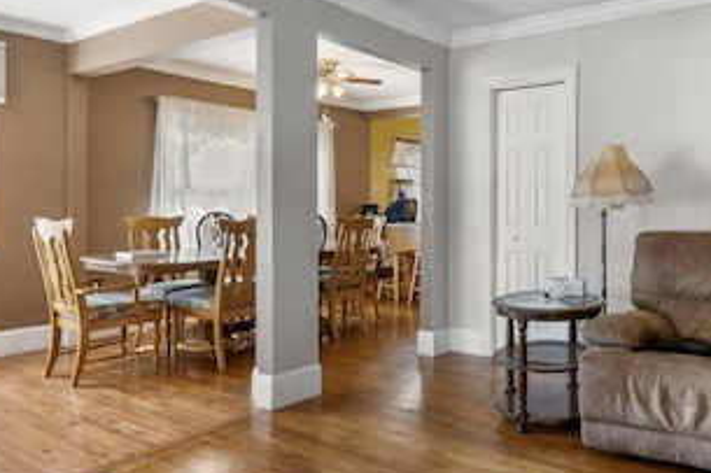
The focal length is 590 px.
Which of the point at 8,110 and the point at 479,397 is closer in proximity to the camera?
the point at 479,397

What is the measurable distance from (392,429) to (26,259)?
3649mm

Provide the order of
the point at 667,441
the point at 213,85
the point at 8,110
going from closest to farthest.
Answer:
the point at 667,441, the point at 8,110, the point at 213,85

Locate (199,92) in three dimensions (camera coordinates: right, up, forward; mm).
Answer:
(-1487, 1504, 6465)

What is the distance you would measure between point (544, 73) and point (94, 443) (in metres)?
3.45

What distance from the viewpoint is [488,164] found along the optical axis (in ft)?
14.4

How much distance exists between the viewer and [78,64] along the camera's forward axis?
538 centimetres

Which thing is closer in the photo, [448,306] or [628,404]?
[628,404]

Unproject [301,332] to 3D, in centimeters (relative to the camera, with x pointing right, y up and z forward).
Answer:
(-26, -56, 370)

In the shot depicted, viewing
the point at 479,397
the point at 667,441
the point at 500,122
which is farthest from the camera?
the point at 500,122

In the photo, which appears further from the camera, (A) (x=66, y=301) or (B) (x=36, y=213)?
(B) (x=36, y=213)

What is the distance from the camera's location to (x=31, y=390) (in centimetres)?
431

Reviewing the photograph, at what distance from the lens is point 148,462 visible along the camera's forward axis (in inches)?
119

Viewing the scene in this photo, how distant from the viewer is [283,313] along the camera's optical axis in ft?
11.8

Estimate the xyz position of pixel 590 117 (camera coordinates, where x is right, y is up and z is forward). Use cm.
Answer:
(164, 83, 378)

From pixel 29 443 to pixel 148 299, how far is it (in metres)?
1.54

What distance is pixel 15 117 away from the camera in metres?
5.30

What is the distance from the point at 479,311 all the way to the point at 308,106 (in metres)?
2.05

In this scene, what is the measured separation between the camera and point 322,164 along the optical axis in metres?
7.56

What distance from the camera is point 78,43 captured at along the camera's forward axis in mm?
5389

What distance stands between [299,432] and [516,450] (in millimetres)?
1122

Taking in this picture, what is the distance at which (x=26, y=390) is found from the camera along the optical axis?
4.32 meters

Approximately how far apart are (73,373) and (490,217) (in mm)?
2993
